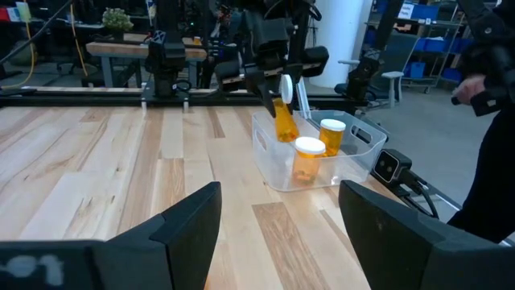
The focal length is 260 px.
Q: Which is closer to the manipulator's fingertips, the pill bottle at pixel x=310, y=147 or the cap at pixel x=286, y=84? Answer in a sentence.
A: It's the pill bottle that's closer.
